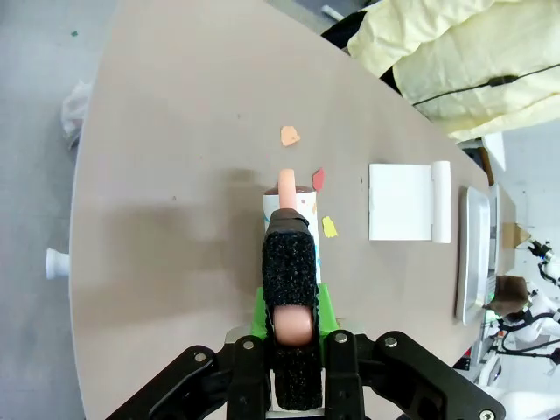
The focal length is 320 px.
Input: The table at [176, 175]: more than 35 cm from the lens or not?
Output: no
Input: what is the distance from camera to the spot at [506, 240] minus the distance to the lint roller at [290, 254]
Output: around 166.2 cm
Input: Can you measure the spot at [489, 96] to the lint roller at [290, 254]?
Output: around 65.9 cm
Input: Find the depth of the spot at [474, 192].
Output: around 76.0 cm
